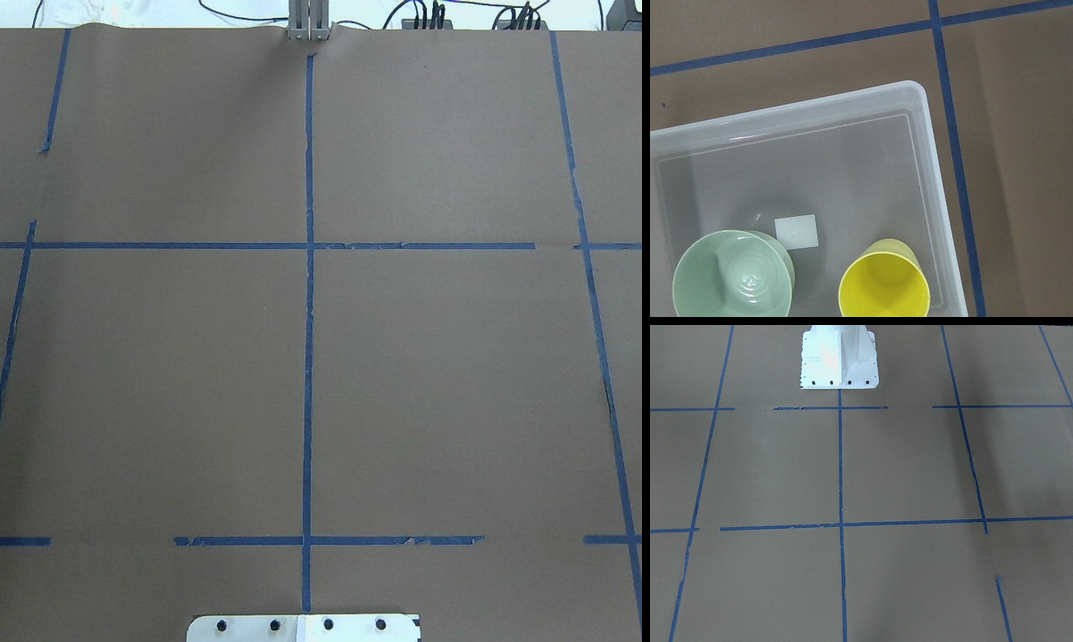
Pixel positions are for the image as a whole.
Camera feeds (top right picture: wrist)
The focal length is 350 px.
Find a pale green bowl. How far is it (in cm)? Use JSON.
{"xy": [732, 283], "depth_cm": 38.7}
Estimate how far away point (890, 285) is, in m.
0.369
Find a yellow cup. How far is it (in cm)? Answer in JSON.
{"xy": [883, 283], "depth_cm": 37.0}
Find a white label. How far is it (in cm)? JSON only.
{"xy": [796, 230], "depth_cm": 38.8}
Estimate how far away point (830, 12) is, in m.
0.391
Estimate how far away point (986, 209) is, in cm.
37.7
